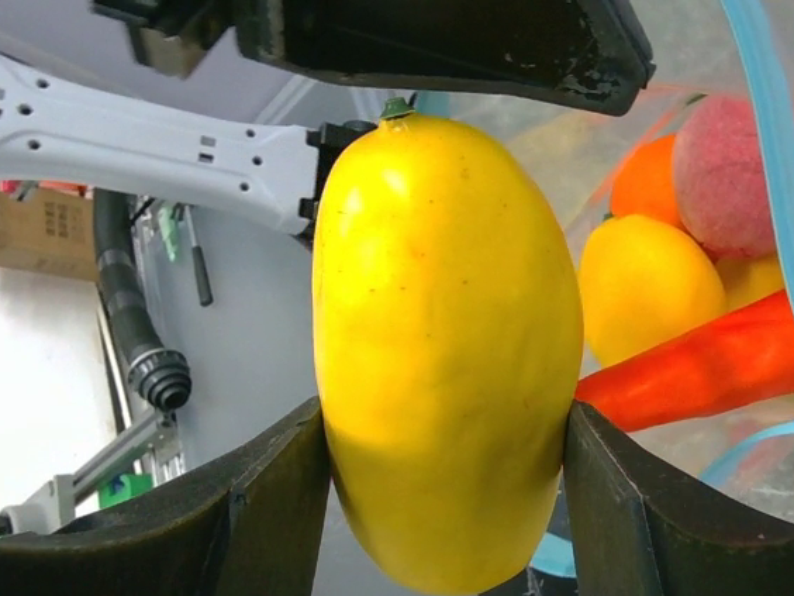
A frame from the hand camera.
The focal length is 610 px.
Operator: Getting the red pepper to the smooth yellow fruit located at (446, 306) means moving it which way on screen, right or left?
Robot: left
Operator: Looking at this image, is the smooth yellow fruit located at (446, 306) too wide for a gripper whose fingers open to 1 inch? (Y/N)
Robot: Y.
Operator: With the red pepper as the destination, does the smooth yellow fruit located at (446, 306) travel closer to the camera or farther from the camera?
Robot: farther
